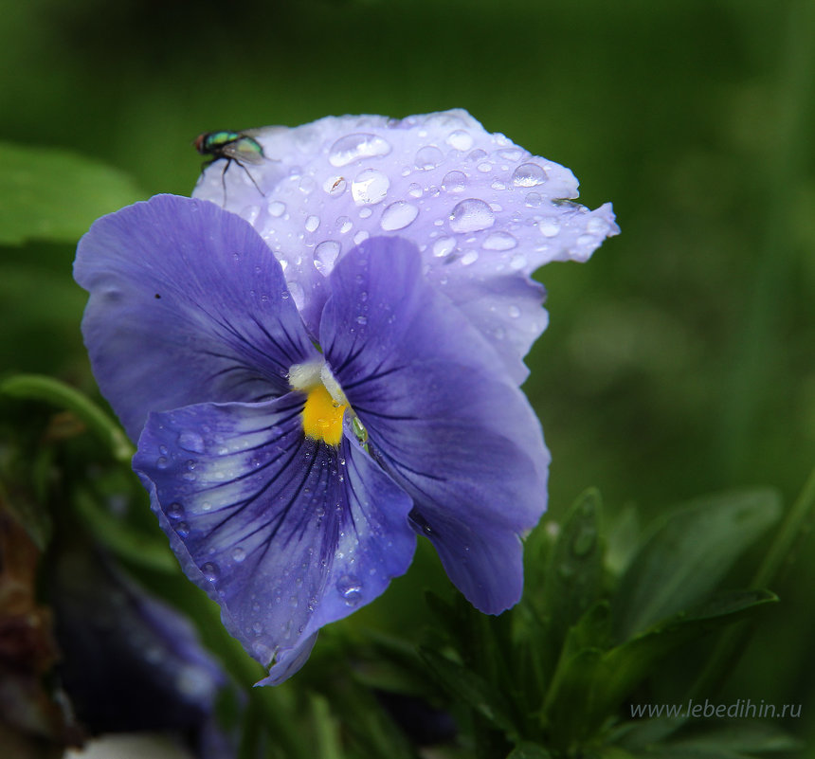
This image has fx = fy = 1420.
What width must the gripper clear to close on the pansy flower near x=335, y=362? Reply in plain English. In reality, the pansy flower near x=335, y=362 is 58 mm wide.
How long is the light purple petal near x=419, y=204 at its longest point? Reply in plain English. Judging from the image, the light purple petal near x=419, y=204 is about 46 mm long.
Length of the lower purple petal near x=437, y=414 (longest side)? Reply in plain English. Measured end to end, the lower purple petal near x=437, y=414 is approximately 42 mm.
In terms of depth, which comes first from the camera: the green leaf near x=662, y=643 or the lower purple petal near x=437, y=414? Reply in plain English. Checking the green leaf near x=662, y=643 against the lower purple petal near x=437, y=414, the one with less depth is the lower purple petal.
